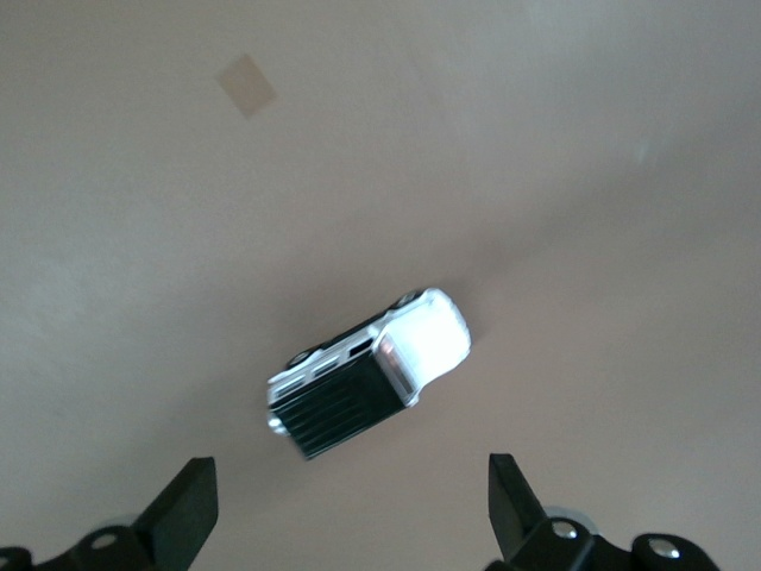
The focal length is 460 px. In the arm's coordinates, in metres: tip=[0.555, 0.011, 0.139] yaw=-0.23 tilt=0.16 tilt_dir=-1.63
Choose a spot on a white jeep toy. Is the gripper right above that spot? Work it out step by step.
White jeep toy: pixel (366, 371)
Spot straight below the gripper: (361, 353)
Gap right in the image ≈ 0.003 m
Gap up in the image ≈ -0.010 m
Image right, in the arm's axes = (cos(yaw), sin(yaw)) = (cos(-0.23), sin(-0.23)) = (0.974, -0.228)
Image up, in the arm's axes = (-sin(yaw), cos(yaw)) = (0.228, 0.974)
Move = gap right × image right + gap up × image up = 0.003 × (0.974, -0.228) + (-0.010) × (0.228, 0.974) = (0.001, -0.010) m
New position = tip + move = (0.555, 0.011) + (0.001, -0.010) = (0.556, 0.001) m
Distance to move = √(0.001² + (-0.010)²) = 0.010 m
Lined up (within 0.02 m)? 0.010 < 0.02, so yes
